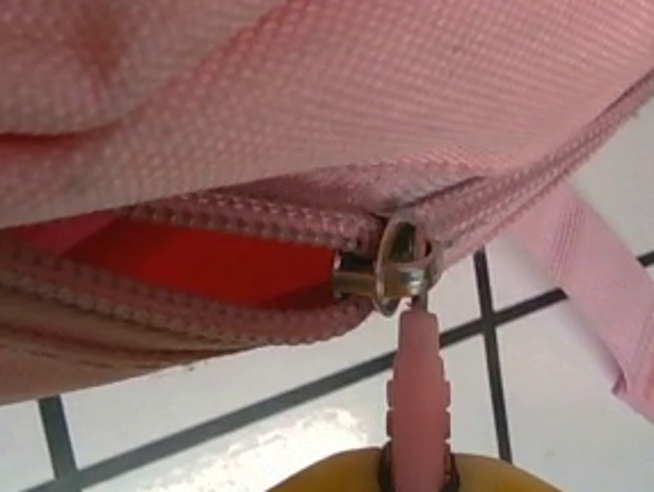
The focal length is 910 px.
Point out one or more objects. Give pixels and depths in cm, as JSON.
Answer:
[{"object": "metal slider", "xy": [394, 264], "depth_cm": 8.4}]

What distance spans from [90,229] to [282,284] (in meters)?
0.02

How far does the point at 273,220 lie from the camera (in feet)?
0.26

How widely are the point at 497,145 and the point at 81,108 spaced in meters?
0.04

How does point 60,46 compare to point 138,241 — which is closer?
point 60,46

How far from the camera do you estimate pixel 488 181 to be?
8.9 cm

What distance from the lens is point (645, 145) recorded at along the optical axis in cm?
23.8

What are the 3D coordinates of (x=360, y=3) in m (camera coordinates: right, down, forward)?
(0.003, -0.019, 0.068)

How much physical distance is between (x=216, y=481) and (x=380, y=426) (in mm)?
39

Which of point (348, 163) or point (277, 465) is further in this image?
point (277, 465)

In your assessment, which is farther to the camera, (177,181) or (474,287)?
(474,287)

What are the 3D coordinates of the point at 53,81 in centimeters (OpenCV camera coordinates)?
(-1.8, -1.1, 6.1)

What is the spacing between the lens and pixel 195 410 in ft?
0.59

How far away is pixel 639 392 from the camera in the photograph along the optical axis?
24.7cm

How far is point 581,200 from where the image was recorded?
0.23 meters

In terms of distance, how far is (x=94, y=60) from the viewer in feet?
0.20

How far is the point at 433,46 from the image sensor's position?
0.239 ft

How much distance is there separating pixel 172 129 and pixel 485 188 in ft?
0.11
